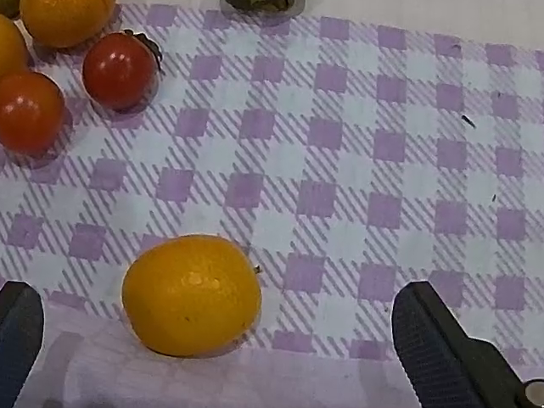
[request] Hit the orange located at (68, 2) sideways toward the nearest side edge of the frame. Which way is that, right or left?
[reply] Left.
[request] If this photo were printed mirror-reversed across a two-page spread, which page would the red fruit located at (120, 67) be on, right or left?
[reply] Right.
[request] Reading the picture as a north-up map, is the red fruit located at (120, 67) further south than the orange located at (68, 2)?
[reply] Yes.
